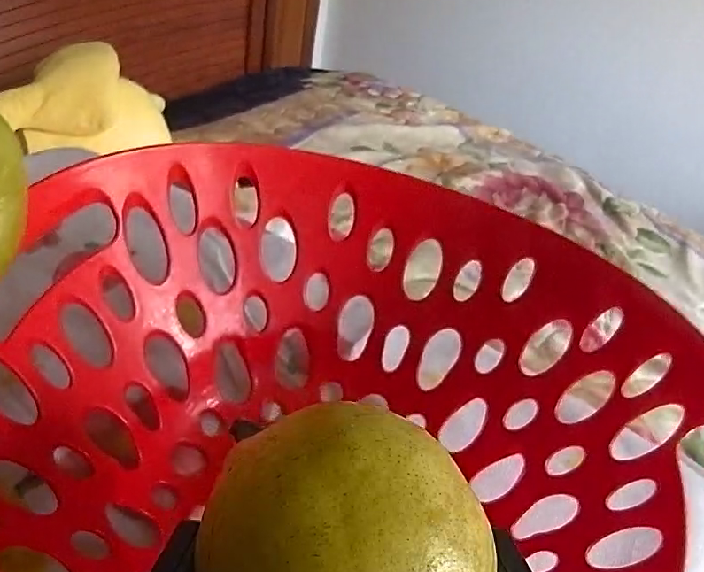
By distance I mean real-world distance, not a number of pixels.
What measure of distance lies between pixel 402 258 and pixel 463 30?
6.285ft

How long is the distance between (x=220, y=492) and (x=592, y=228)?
3.361 ft

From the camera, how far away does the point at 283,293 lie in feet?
0.765

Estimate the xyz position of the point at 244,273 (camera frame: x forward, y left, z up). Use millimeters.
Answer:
(225, 44, 6)

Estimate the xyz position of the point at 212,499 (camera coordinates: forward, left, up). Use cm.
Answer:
(9.2, 2.6, -3.9)

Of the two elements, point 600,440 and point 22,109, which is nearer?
point 600,440

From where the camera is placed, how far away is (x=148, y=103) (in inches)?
26.83

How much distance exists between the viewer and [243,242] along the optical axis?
22.3cm

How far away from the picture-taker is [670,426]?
17.2 cm

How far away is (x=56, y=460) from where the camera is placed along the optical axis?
0.143 metres

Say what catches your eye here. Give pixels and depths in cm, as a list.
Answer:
- pear (347, 565): 7.3 cm

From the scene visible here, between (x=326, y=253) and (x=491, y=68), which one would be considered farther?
(x=491, y=68)

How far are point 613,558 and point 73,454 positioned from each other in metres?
0.183

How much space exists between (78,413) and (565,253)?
19.5 cm

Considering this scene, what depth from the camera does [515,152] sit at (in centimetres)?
117.3

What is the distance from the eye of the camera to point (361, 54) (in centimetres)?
213.3

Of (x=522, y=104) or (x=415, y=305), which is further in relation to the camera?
(x=522, y=104)

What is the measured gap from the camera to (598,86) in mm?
1679
